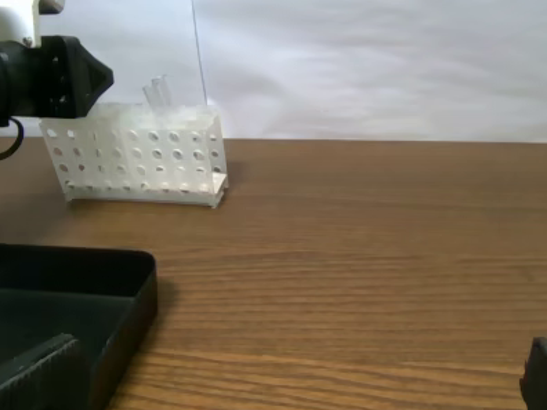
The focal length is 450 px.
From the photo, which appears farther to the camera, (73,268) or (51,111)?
(51,111)

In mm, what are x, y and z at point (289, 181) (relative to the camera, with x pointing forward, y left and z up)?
(533, -20, 27)

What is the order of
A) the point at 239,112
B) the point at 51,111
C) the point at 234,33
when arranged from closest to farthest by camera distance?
the point at 51,111 < the point at 234,33 < the point at 239,112

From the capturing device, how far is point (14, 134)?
0.705 metres

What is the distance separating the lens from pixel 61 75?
38.8 centimetres

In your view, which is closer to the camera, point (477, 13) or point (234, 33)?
point (477, 13)

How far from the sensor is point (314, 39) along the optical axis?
56.6cm

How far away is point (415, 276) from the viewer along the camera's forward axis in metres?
0.374

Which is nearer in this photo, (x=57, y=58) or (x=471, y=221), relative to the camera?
(x=57, y=58)

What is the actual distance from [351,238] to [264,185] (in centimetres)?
14.1

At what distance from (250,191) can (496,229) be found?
26.3 cm

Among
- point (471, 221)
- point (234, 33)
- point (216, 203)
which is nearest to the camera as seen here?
point (471, 221)

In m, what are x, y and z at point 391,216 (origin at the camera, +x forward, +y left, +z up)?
(0.456, -0.121, -0.012)

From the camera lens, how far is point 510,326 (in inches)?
12.51

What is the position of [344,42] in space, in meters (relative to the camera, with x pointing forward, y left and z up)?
(0.561, -0.089, 0.200)

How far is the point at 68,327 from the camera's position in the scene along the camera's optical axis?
0.347m

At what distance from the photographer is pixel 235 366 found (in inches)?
12.03

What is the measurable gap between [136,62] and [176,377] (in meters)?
0.452

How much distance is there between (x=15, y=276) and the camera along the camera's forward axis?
0.381 m

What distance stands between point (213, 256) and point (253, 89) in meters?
0.279

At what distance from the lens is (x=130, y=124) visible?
46.6 cm

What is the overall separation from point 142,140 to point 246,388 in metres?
0.279

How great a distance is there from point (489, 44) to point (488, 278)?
31.8cm
